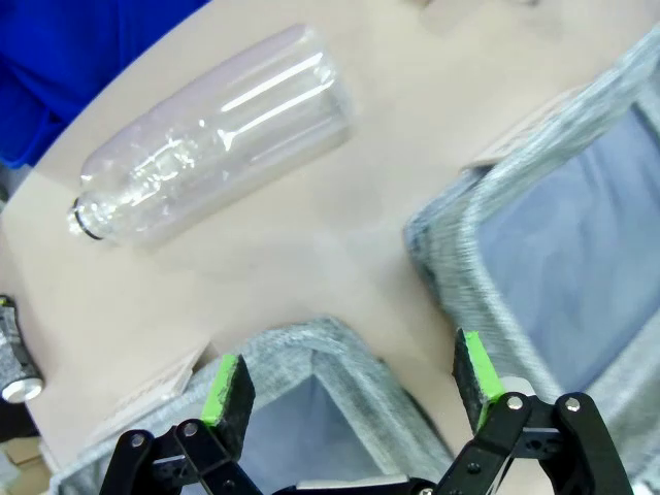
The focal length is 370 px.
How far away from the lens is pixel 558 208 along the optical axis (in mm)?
246

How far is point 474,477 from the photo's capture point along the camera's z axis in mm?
65

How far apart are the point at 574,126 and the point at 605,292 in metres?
0.156

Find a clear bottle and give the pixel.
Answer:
(216, 138)

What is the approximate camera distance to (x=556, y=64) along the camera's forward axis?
10.21 inches

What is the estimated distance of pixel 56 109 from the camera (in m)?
0.312

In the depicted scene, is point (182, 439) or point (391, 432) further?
point (391, 432)

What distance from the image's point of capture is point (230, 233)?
0.282 meters

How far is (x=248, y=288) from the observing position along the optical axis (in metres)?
0.275

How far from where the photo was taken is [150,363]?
28.1 cm

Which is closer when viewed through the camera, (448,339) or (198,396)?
(198,396)

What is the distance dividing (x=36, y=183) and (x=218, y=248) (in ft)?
0.835

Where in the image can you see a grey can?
(11, 356)

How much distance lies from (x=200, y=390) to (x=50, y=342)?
9.34 inches

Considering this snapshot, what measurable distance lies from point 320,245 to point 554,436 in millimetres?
211

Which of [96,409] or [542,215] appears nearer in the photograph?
[542,215]

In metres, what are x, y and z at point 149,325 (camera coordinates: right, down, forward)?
(-0.152, 0.061, 0.284)

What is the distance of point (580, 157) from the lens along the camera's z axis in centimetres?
24.6

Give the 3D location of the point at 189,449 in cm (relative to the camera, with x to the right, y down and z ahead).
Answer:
(-3.7, 5.2, 8.5)
